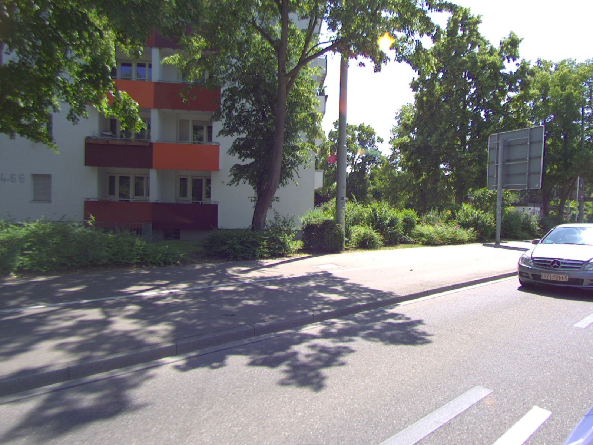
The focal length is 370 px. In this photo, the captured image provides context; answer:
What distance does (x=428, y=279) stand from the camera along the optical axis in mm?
8056

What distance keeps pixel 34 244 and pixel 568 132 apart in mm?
37255

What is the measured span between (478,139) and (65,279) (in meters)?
27.3

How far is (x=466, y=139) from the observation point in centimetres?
2996

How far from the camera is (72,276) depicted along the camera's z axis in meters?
7.30

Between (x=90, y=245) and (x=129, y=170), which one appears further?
(x=129, y=170)

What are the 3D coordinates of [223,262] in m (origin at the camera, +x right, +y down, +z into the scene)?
(-1.85, 0.98, 9.52)

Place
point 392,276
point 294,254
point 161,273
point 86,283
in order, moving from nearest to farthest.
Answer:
point 86,283
point 161,273
point 392,276
point 294,254

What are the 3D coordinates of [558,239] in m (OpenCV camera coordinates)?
(6.77, 0.41, 9.22)

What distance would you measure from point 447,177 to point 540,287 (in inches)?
1081

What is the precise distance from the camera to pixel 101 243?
335 inches

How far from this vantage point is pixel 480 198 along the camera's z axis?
21.5 meters

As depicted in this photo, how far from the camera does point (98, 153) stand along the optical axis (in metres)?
16.9

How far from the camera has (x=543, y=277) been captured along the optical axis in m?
7.51

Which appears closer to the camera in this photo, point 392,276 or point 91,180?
point 392,276

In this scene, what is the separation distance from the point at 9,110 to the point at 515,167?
816 inches

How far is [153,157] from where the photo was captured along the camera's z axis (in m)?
17.0

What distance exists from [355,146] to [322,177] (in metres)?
23.1

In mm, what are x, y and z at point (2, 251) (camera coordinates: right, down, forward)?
(-5655, 538, 7337)

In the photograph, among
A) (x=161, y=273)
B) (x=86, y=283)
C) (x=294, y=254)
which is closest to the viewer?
(x=86, y=283)

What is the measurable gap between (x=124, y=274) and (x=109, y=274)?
0.90 ft

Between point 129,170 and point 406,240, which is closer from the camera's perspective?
point 406,240

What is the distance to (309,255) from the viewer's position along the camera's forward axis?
11320mm
